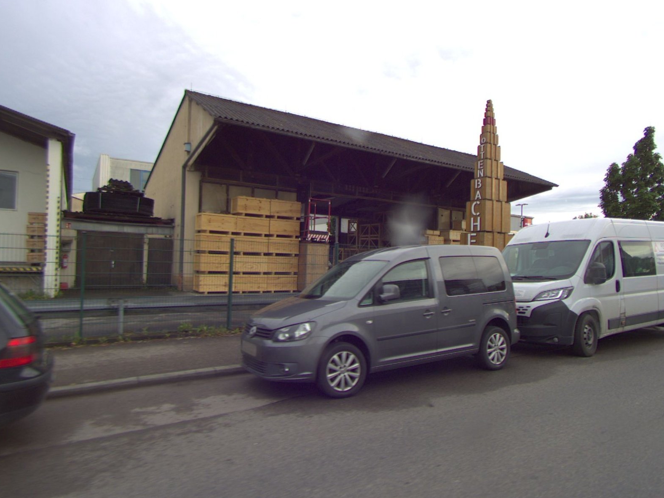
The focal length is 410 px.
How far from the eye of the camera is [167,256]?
17056 millimetres

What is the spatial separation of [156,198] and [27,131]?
25.1 feet

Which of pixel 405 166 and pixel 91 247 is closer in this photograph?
pixel 91 247

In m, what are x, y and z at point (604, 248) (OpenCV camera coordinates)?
(5.19, -0.01, 8.06)

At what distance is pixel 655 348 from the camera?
25.0ft

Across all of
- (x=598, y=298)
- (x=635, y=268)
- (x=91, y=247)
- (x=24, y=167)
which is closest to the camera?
(x=598, y=298)

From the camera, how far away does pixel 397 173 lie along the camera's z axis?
61.8 feet

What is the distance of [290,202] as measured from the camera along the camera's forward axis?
16.8m

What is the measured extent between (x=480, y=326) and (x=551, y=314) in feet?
5.49

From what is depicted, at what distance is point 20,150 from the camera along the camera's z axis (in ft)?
44.9

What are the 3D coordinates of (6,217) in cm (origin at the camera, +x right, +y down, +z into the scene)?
(-1079, -101, 1346)

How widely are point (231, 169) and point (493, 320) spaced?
1262 cm

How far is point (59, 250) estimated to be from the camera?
15.1m

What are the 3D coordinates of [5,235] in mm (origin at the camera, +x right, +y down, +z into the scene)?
(-10818, -425, 13457)

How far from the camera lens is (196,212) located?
15.2 metres

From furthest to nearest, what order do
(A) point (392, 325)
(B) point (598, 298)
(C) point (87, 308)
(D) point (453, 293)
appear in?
1. (B) point (598, 298)
2. (C) point (87, 308)
3. (D) point (453, 293)
4. (A) point (392, 325)

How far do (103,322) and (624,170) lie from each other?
1089 inches

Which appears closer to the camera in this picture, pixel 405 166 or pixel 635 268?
pixel 635 268

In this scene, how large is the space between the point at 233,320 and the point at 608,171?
25.6m

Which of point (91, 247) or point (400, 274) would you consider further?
point (91, 247)

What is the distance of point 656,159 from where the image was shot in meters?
24.2

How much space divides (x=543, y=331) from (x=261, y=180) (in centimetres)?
1268

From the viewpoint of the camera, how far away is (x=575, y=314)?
7.17 meters
